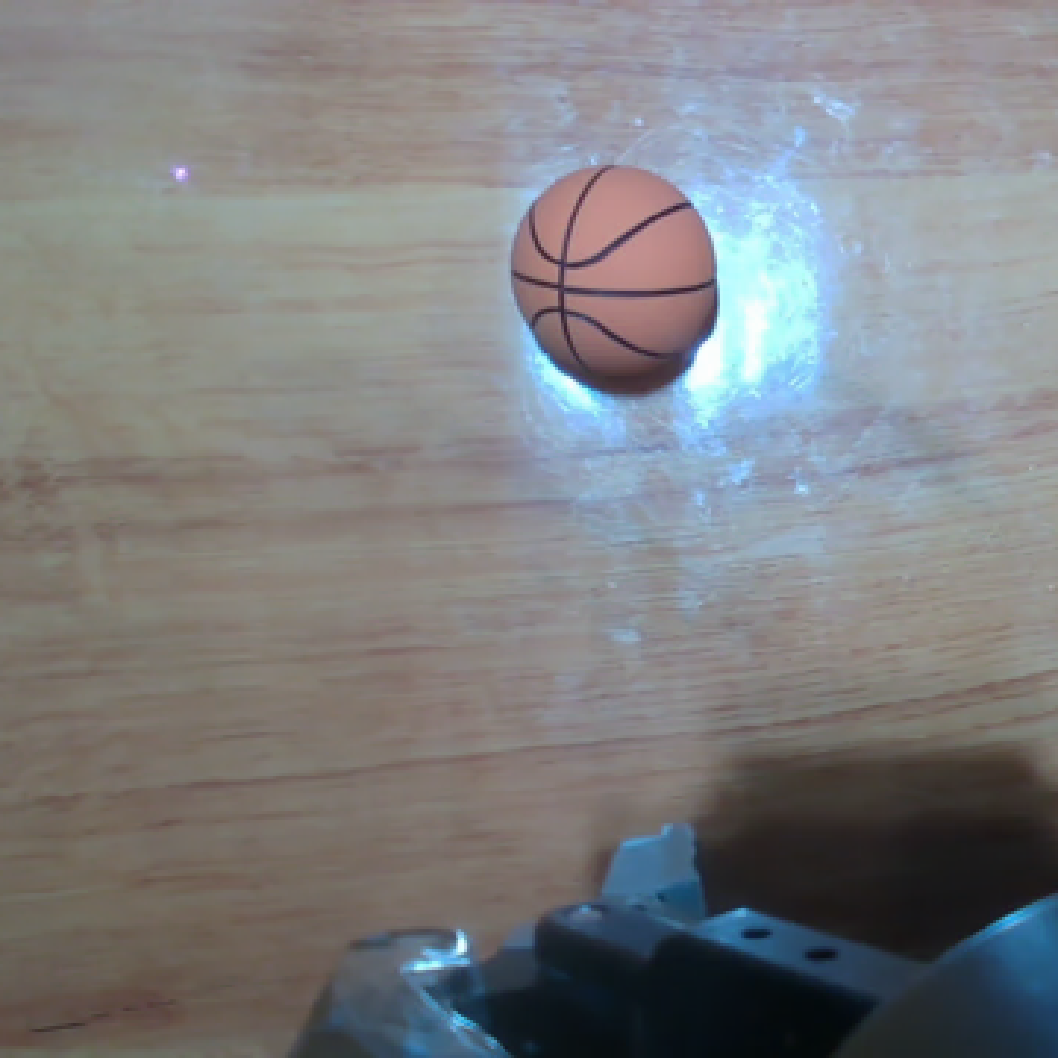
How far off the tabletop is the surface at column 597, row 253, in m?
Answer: Its height is 0.058 m.
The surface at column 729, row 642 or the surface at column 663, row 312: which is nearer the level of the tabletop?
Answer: The surface at column 729, row 642 is lower.
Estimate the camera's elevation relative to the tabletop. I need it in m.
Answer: It's 0.425 m up.
